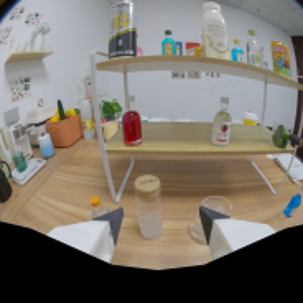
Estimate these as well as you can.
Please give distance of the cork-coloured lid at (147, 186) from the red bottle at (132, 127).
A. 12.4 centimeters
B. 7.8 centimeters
A

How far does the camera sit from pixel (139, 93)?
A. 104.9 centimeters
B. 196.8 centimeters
B

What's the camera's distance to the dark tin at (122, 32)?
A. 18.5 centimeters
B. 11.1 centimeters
A

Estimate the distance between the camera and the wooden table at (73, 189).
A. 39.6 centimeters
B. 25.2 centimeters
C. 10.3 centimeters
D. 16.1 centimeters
A

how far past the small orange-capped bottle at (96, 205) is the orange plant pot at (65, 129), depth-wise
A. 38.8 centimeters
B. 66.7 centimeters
A

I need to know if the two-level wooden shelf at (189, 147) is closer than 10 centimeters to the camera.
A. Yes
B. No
B

